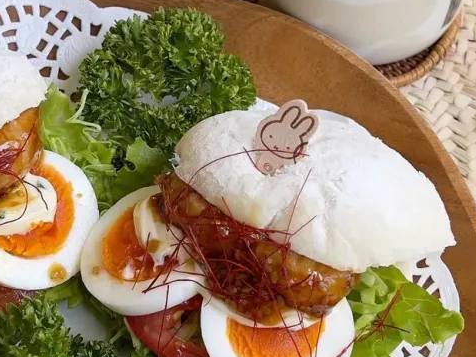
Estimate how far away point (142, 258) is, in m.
0.51
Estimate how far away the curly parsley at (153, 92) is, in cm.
55.5
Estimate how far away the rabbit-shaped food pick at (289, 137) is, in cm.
49.7
